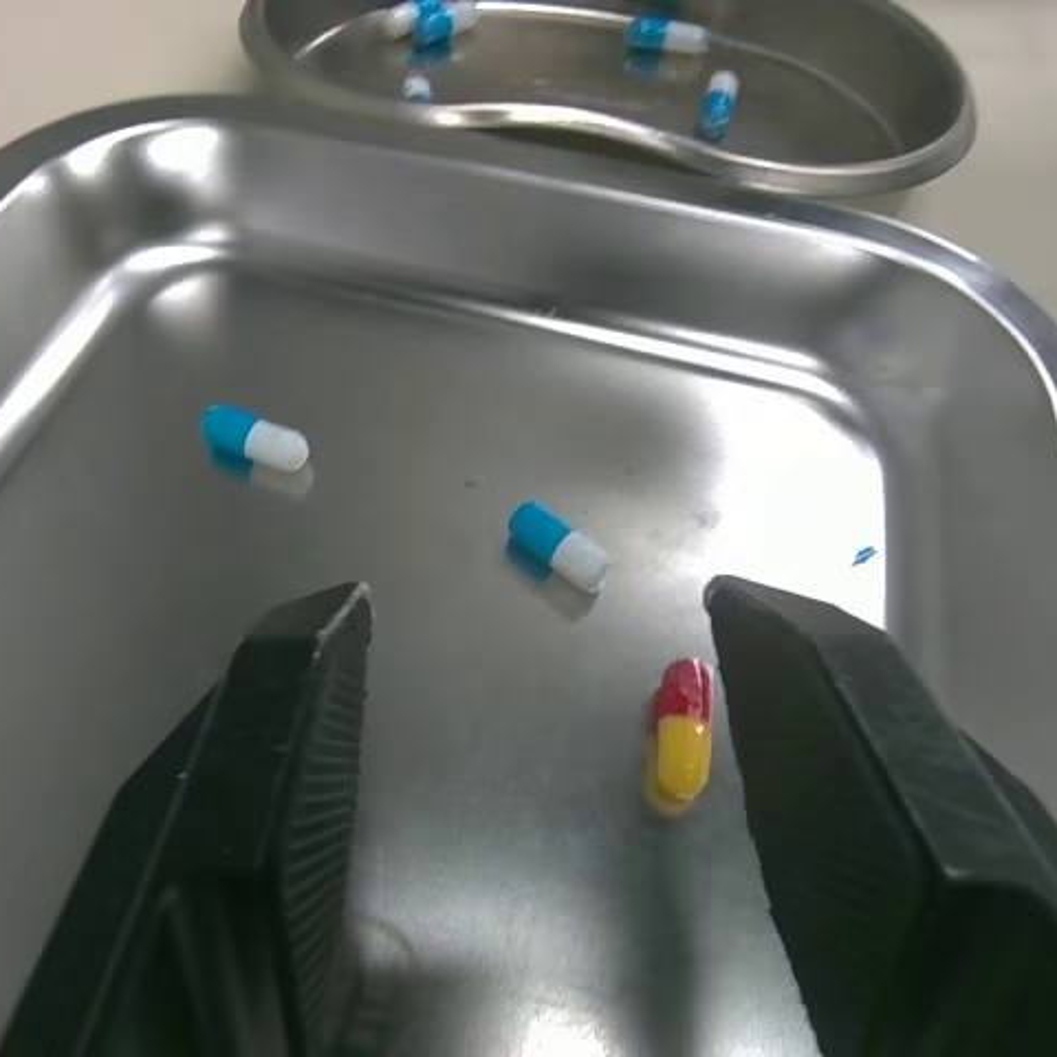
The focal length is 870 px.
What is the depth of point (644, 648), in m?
0.14
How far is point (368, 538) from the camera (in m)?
0.15
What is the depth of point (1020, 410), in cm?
14.5
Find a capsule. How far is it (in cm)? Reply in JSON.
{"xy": [536, 527], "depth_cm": 14.4}
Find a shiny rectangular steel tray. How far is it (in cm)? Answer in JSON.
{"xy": [16, 571], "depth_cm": 13.8}
